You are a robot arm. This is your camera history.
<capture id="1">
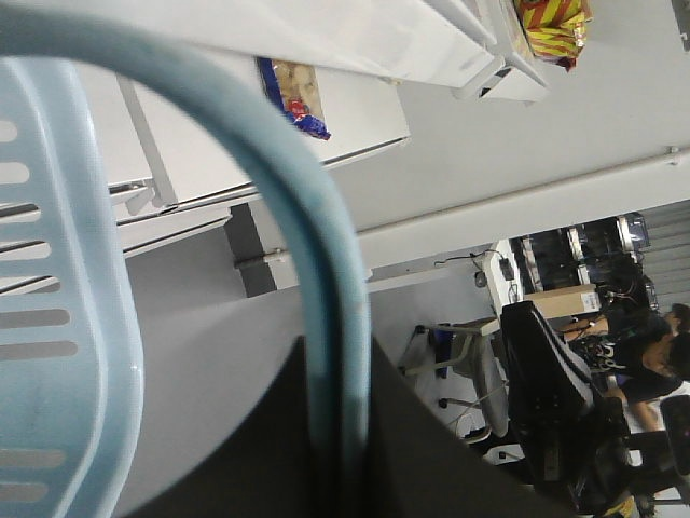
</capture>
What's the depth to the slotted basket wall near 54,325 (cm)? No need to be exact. 25
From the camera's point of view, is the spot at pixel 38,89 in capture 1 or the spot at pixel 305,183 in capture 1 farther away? spot at pixel 38,89 in capture 1
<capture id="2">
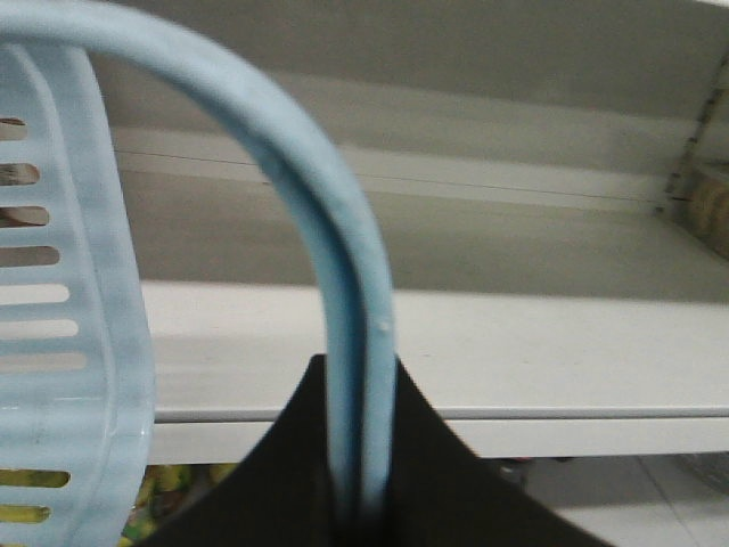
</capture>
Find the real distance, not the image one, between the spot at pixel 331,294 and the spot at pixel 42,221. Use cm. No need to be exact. 17
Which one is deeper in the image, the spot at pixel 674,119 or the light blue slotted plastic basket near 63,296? spot at pixel 674,119
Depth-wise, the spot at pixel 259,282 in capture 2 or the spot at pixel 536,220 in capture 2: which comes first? spot at pixel 259,282 in capture 2
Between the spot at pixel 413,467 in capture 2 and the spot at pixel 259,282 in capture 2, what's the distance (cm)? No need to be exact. 39
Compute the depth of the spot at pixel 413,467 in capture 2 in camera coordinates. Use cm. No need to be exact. 7
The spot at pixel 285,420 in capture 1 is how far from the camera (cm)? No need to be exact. 8
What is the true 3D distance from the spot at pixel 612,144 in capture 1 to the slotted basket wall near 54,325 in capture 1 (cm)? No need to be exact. 123
